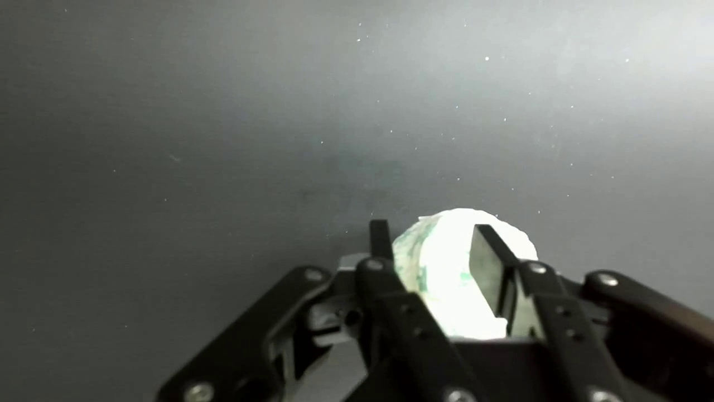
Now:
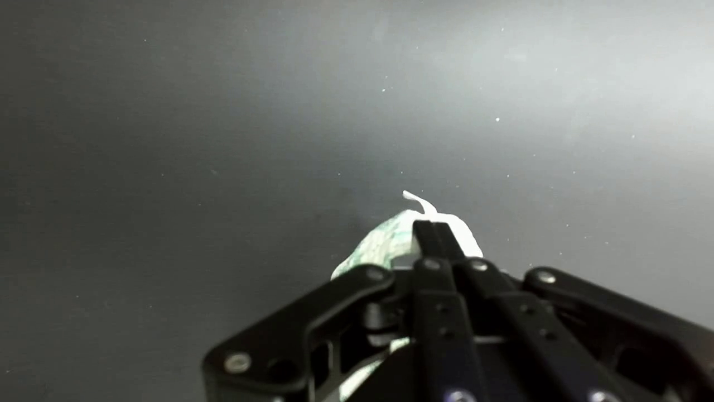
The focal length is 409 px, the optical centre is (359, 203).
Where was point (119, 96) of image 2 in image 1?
[43, 83]
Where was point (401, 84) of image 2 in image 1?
[378, 30]
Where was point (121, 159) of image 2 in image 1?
[59, 160]
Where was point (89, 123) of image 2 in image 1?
[10, 120]
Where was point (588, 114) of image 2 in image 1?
[579, 41]
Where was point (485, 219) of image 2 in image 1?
[487, 170]
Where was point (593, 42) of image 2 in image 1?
out of view
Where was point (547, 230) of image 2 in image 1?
[552, 173]
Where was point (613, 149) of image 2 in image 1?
[609, 76]
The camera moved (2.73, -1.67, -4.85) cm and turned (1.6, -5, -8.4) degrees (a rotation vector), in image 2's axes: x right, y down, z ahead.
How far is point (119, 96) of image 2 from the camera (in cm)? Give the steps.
Same point in image 1: (43, 83)
Lens distortion: small
With the camera's turn undone = (43, 83) rotated by (-1.6, 5, 8.4) degrees = (117, 63)
Disparity in y = 63 - 96 = -33 px
Pixels from centre = 63 - 203 = -140 px
Depth = (focal length × move down - pixels from centre × move ahead) / disparity = (409 × (-1.67) - (-140) × (-4.85)) / (-33) = (-683.03 - 679) / (-33) = -1362.03 / (-33) = 41.3 cm
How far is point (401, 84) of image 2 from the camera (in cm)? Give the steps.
Same point in image 1: (378, 30)
Lens distortion: small
With the camera's turn undone = (378, 30) rotated by (-1.6, 5, 8.4) degrees = (438, 49)
Disparity in x = 438 - 401 = 37 px
Pixels from centre = 438 - 359 = 79 px
Depth = (focal length × move right - pixels from centre × move ahead) / disparity = (409 × 2.73 - 79 × (-4.85)) / 37 = (1116.57 - (-383.15)) / 37 = 1499.72 / 37 = 40.5 cm
